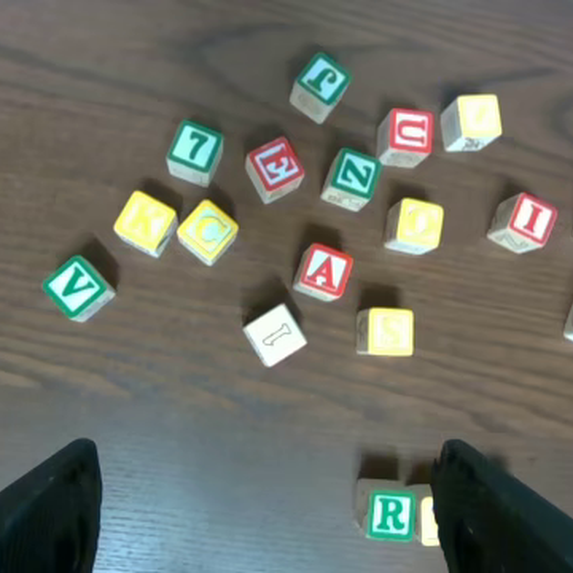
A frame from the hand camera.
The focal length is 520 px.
Suppose a hand presses on the camera-view left side of the green cube at (77, 287) and shoves it sideways; will the green cube at (77, 287) go away from the gripper or toward the gripper? Toward the gripper.
For the slowest grab of the green cube at (77, 287), should the gripper parked at the left or right edge of the picture be used? Right.
